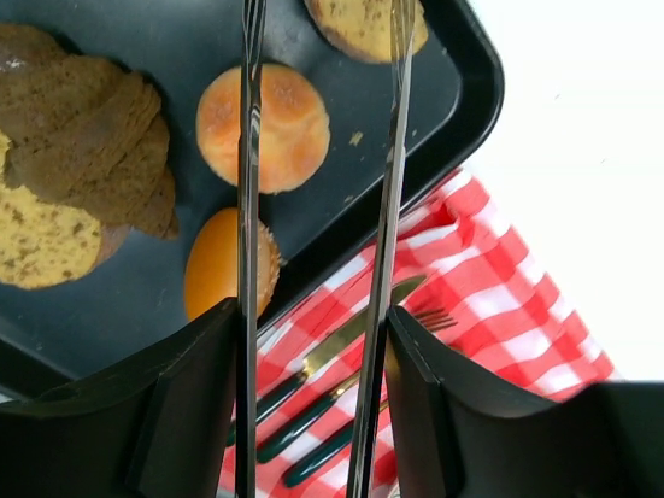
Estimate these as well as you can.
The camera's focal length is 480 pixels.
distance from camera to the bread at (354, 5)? 20.7 centimeters from the camera.
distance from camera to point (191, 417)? 9.5 centimeters from the camera.
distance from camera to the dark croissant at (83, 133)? 19.0 centimeters from the camera.
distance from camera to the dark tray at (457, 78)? 27.6 centimeters from the camera.
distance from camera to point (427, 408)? 7.8 centimeters from the camera.
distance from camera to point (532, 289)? 33.3 centimeters from the camera.
